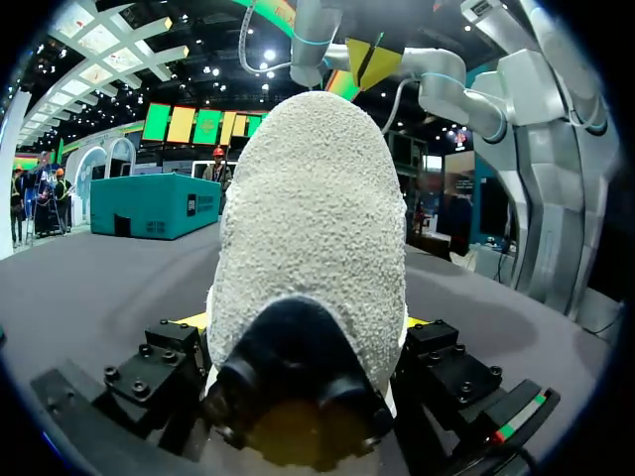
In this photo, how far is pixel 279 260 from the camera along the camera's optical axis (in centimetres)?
6.0

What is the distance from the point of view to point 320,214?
6.3 cm

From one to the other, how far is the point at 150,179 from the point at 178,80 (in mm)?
5914

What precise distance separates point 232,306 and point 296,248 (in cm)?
2.7

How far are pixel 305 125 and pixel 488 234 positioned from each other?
147.0 cm

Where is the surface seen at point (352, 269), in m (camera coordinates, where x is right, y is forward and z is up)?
(0.012, 0.060, -0.009)

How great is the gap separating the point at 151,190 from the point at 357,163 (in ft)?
1.49

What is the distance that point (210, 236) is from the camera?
45.8 cm

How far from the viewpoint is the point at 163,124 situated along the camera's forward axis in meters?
3.99

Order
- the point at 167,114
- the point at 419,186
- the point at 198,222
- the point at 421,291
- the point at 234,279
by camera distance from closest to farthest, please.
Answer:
1. the point at 234,279
2. the point at 421,291
3. the point at 198,222
4. the point at 419,186
5. the point at 167,114

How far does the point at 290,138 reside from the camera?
0.07 meters

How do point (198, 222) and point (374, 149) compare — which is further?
point (198, 222)

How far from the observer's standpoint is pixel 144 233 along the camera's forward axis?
35.6cm

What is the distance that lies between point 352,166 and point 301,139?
0.067ft

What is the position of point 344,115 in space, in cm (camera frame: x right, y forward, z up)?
(1.3, 7.1, 4.7)

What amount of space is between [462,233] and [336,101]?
13.579 ft

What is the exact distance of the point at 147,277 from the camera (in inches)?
7.60

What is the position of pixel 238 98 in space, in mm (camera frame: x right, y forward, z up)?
(-1955, 4556, 3772)

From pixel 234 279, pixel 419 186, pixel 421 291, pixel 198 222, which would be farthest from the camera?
pixel 419 186

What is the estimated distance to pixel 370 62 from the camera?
10.6 cm

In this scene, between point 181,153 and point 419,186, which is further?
point 181,153

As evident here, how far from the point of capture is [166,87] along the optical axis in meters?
3.53
